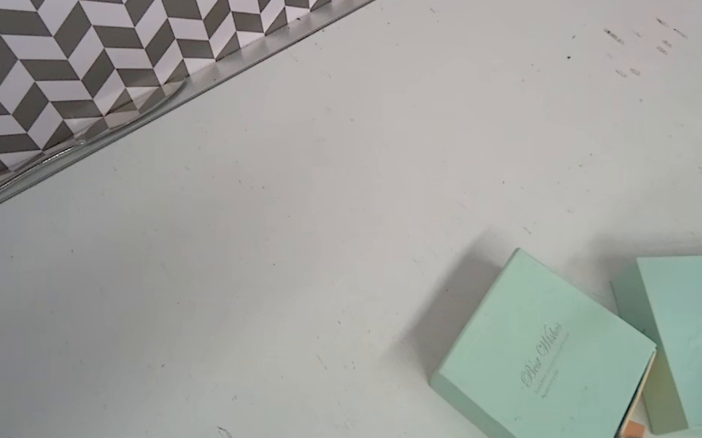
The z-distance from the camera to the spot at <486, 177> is 39 cm.
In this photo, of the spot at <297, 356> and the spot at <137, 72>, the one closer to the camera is the spot at <297, 356>.
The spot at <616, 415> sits 28 cm from the camera.
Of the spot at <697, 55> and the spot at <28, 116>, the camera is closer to the spot at <28, 116>.
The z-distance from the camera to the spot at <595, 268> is 36 cm.
